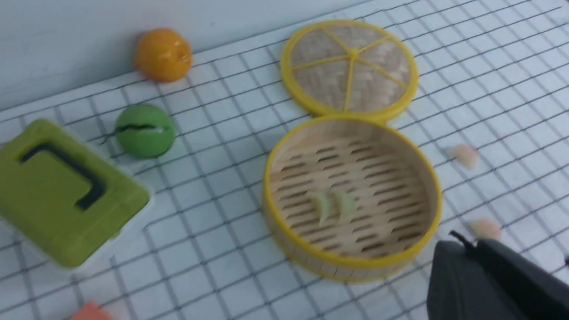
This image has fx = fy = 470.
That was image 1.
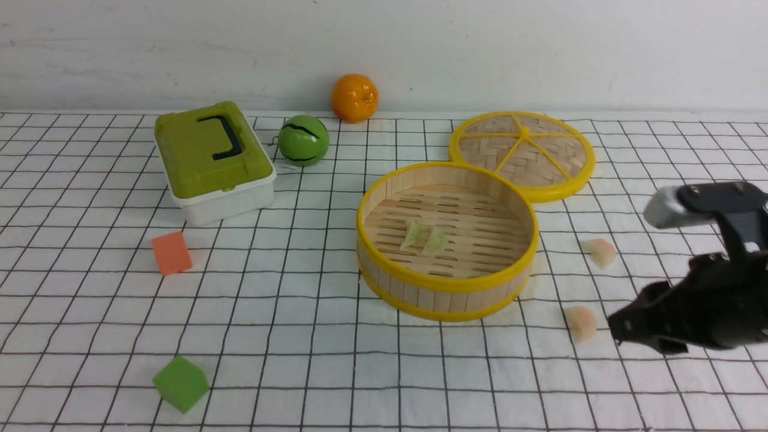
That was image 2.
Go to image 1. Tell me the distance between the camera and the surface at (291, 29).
826 millimetres
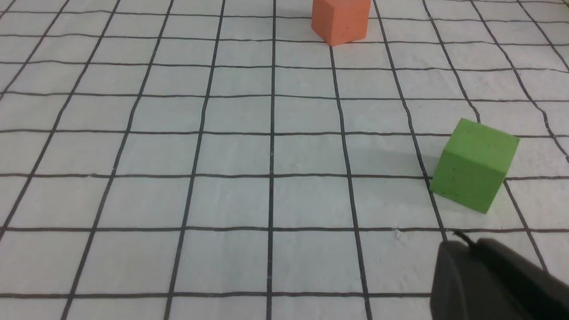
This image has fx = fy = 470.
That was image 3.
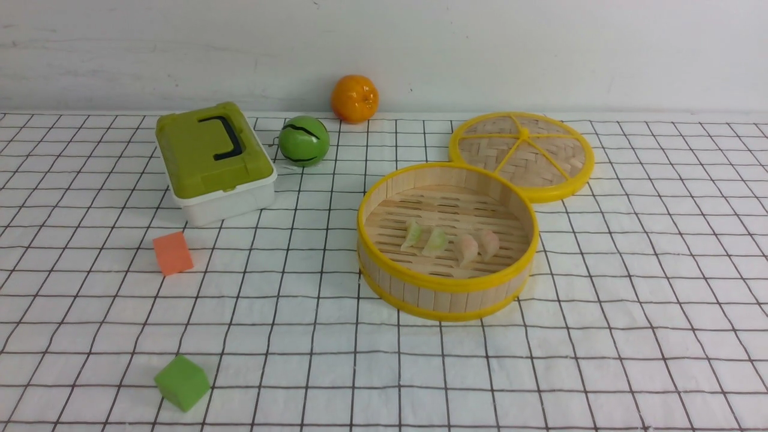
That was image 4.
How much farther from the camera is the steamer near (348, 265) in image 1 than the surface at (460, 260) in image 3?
422 millimetres
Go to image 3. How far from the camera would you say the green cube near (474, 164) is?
260 millimetres
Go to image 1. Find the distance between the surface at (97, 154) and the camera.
560 millimetres
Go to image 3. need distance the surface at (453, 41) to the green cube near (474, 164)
194 millimetres
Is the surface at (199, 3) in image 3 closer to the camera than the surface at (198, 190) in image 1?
yes
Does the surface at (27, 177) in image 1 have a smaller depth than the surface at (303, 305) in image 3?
no
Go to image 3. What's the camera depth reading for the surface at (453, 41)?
416 millimetres
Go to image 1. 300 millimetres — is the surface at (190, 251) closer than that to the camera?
no
